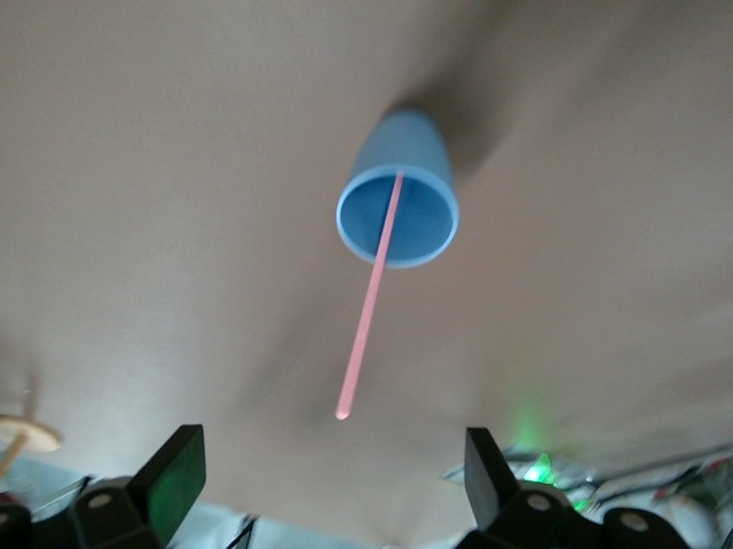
(1) Depth estimate for point (176,350), please. Roughly is fine.
Solution: 24 inches
(2) What is the Euclidean distance between point (400,26) and point (304,34)? Roughly is fine.
Solution: 3 inches
(3) How far back from the lens is point (304,34)? Roughly is fine.
Solution: 12 inches
(4) What's the camera's distance to point (505,352)? Roughly is fine.
Solution: 21 inches
